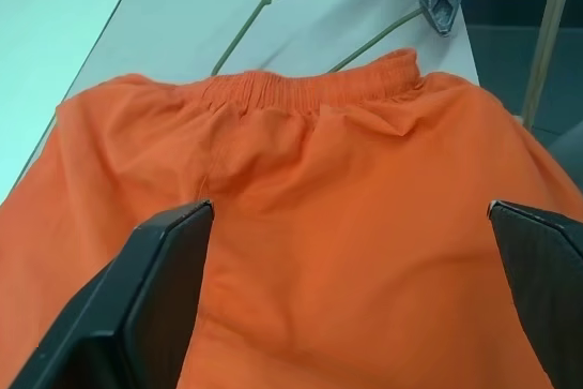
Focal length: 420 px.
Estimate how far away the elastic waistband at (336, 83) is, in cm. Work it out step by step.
Actual span: about 13.8 cm
Opposite edges: (207, 102), (418, 72)
Apparent span = sqrt((418 - 207)^2 + (102 - 72)^2) = 213 px
Distance = focal length * actual span / apparent span = 420 * 13.8 / 213 = 27.2 cm
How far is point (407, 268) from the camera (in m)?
0.209
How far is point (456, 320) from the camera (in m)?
0.196
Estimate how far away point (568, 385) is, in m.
0.074
